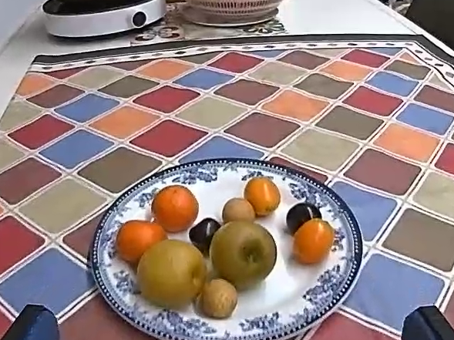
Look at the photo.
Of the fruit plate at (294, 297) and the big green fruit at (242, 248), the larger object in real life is the fruit plate.
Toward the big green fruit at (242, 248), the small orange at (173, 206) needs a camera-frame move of 6 cm right, 3 cm down and 6 cm back.
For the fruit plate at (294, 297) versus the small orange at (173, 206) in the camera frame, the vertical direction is down.
